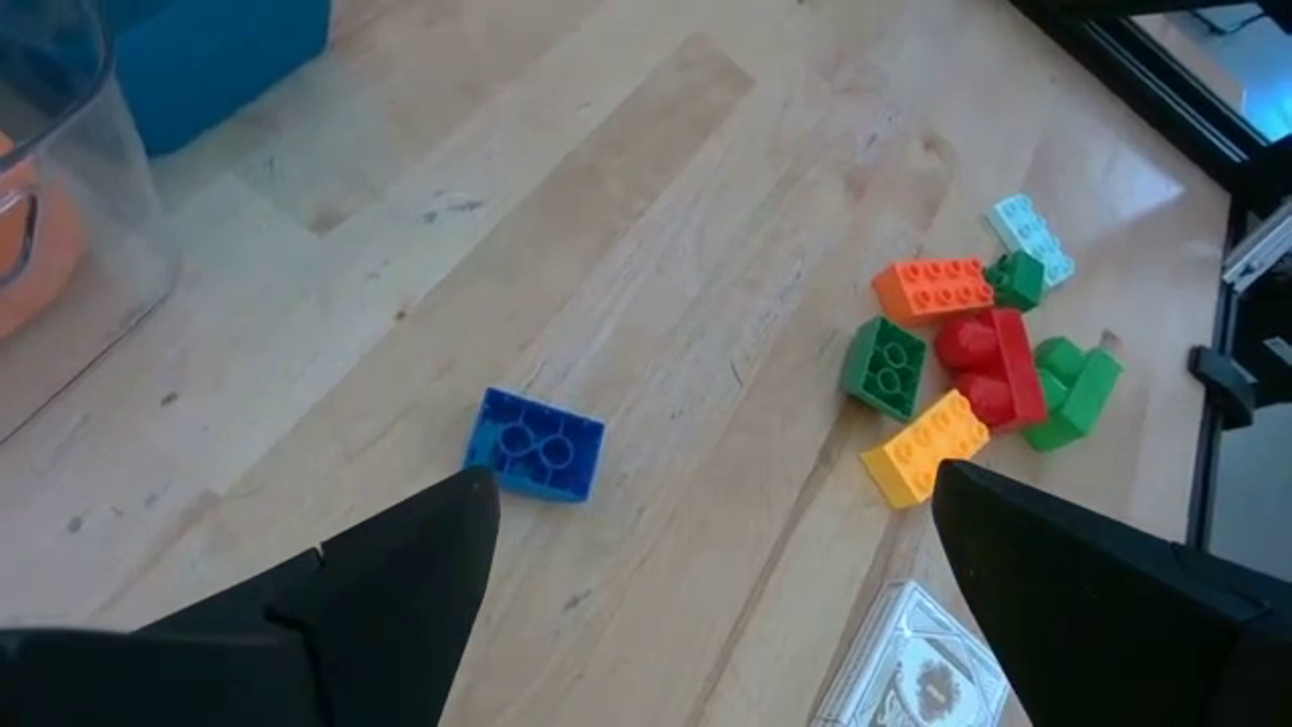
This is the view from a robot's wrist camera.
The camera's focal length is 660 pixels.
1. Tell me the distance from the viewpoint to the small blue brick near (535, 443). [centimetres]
About 25.0 centimetres.
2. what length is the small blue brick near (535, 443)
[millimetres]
Somewhere around 47 millimetres.
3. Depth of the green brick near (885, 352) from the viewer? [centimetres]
Its depth is about 32.6 centimetres.
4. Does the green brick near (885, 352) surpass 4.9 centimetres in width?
No.
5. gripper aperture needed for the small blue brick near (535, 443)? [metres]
I'd put it at 0.033 metres.
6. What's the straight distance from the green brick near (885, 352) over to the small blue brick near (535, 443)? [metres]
It comes to 0.182 metres.
